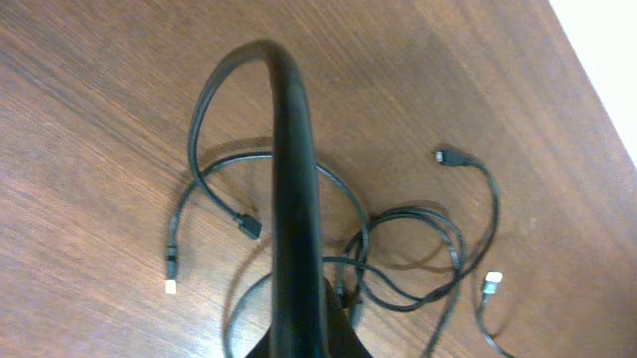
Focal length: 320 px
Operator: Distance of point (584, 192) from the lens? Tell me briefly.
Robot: Looks like 47.0cm.
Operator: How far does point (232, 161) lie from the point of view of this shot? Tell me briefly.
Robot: 27.2cm from the camera.
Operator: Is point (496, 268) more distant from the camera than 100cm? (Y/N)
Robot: N
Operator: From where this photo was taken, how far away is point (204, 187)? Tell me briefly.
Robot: The camera is 26.6cm from point (204, 187).
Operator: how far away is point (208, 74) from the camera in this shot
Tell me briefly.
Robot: I'd say 25.6cm.
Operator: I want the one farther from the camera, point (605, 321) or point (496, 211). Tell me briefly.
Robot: The more distant is point (605, 321).
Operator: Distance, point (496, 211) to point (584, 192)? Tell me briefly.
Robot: It comes to 18.2cm.
